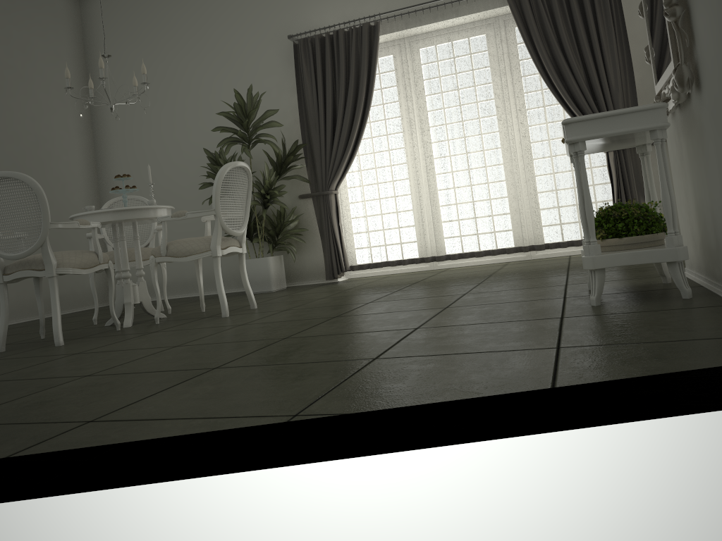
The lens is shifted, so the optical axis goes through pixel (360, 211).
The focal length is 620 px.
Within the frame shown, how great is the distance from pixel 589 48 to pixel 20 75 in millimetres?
5891

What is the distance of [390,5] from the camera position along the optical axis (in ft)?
21.2

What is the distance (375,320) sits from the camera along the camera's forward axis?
9.96 ft

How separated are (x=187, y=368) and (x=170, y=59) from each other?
5782mm

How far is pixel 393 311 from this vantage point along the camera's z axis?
3.31 m

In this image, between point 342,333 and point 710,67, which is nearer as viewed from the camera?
point 710,67

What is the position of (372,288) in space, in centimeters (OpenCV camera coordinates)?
(10, 63, 509)

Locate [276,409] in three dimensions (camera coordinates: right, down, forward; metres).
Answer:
(-0.21, 0.50, 1.56)

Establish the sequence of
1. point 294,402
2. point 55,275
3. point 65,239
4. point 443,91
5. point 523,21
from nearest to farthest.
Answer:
point 294,402, point 55,275, point 523,21, point 443,91, point 65,239

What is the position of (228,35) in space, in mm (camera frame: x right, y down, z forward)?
(-1506, -2008, 7092)

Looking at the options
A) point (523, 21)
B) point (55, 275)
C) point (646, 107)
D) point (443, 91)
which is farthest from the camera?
point (443, 91)

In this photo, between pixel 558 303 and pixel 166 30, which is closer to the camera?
pixel 558 303

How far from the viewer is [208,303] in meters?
5.67

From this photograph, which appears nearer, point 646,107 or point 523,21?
point 646,107

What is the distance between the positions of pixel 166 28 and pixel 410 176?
138 inches

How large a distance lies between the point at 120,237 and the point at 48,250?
818 millimetres

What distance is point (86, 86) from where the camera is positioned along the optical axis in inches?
304

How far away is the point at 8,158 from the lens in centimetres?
650

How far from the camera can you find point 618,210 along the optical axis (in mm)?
2810

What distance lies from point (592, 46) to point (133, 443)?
5.23 meters

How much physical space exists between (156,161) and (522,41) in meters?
4.36

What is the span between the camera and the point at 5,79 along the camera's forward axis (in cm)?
660

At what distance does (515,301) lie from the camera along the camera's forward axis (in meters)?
3.12
